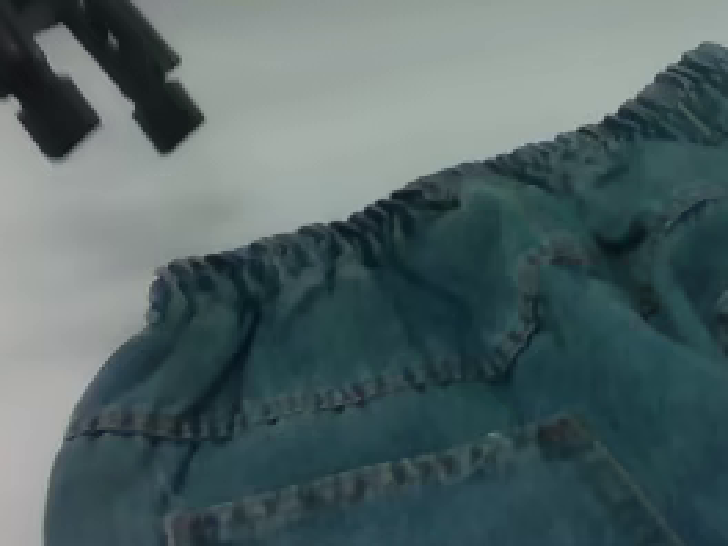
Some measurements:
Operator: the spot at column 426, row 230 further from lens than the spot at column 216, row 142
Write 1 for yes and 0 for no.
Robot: 0
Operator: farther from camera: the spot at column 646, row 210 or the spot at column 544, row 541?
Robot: the spot at column 646, row 210
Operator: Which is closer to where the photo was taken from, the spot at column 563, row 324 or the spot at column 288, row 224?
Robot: the spot at column 563, row 324
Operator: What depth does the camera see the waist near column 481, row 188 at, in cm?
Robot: 58 cm
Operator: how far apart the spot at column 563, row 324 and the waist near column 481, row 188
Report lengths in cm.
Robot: 7 cm
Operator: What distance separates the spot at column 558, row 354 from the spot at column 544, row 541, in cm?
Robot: 8 cm
